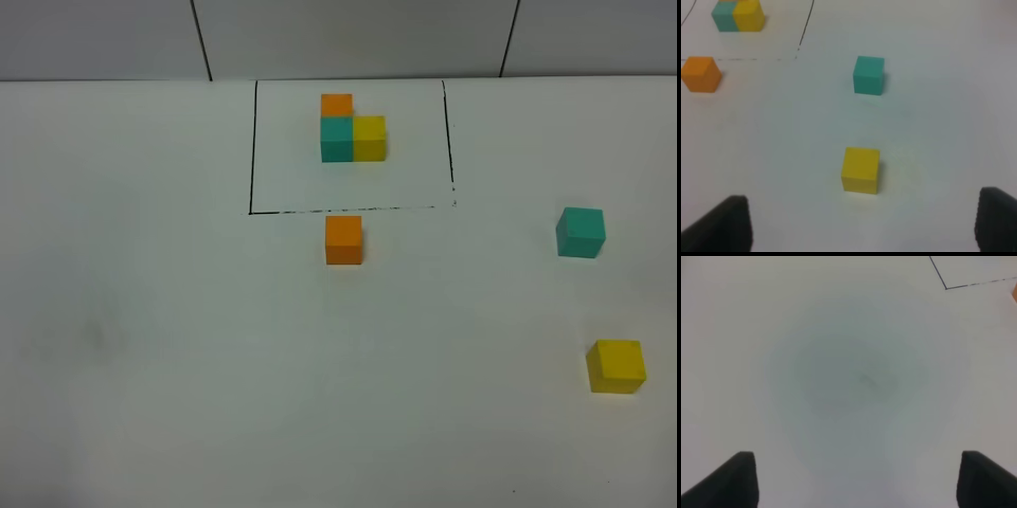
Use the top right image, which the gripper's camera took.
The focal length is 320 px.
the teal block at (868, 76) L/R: Right.
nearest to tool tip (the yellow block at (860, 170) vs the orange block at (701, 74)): The yellow block.
